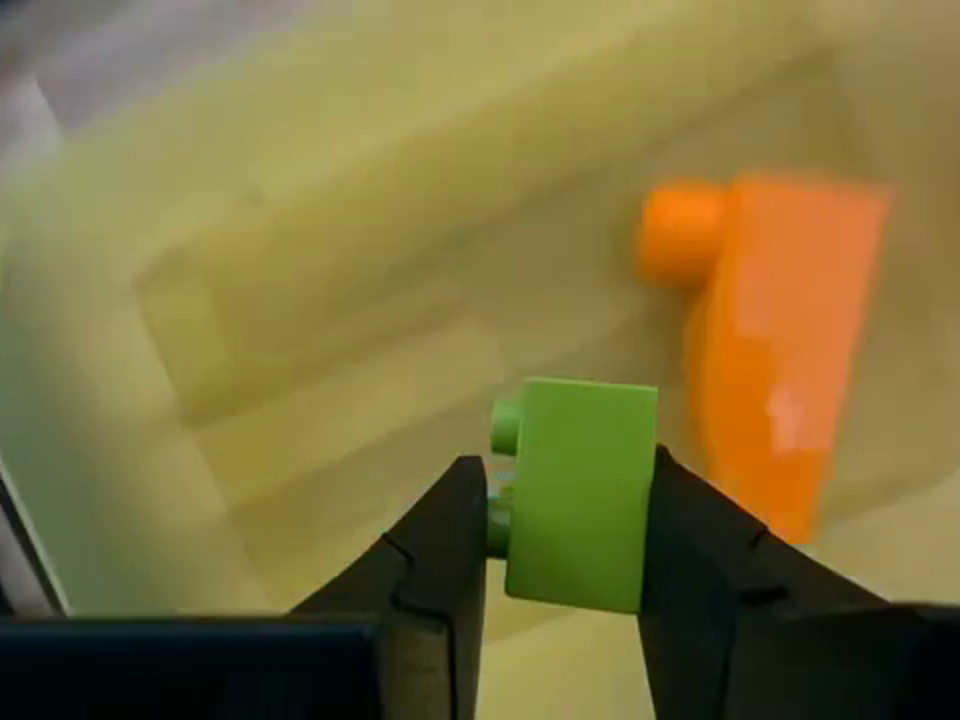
Measuring horizontal pixel position from the image's left edge, is the green block near x=577, y=427 nearer to that edge than the orange block near x=773, y=237?
1. no 2. yes
2
If the green block near x=577, y=427 and the orange block near x=773, y=237 were slid sideways until both sat on one line of sight from the camera, which would block the view of the other, the green block near x=577, y=427 or the orange block near x=773, y=237?
1. the green block 2. the orange block
1
Moving from the orange block near x=773, y=237 to the green block near x=577, y=427, does the horizontal pixel coordinate increase?
1. yes 2. no
2
If the photo were flipped upside down, which of the green block near x=577, y=427 or the orange block near x=773, y=237 would end up nearer the top edge?
1. the green block 2. the orange block
1
